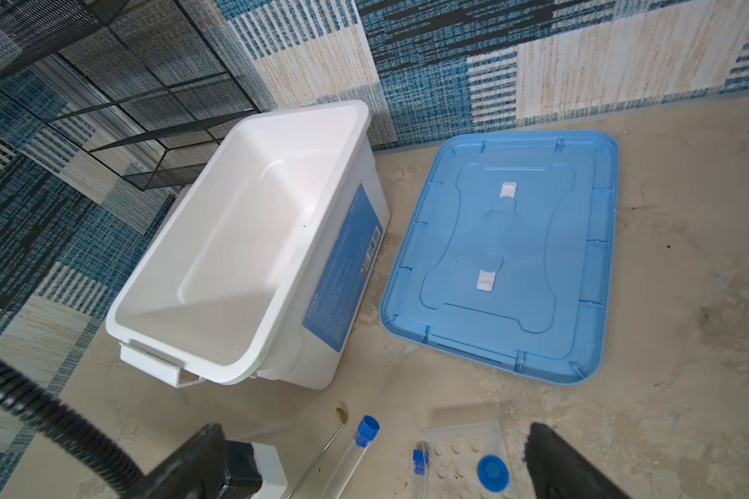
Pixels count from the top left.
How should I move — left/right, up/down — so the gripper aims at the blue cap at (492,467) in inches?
2.6 right, 3.1 down
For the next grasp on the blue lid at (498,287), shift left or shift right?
right
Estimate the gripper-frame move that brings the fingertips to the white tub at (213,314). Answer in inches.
9.0 left, 6.5 down, 12.2 forward
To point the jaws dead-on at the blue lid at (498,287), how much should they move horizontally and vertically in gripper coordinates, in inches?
6.0 right, 4.0 down
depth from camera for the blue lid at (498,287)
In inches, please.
14.9
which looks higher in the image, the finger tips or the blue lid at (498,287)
the blue lid at (498,287)
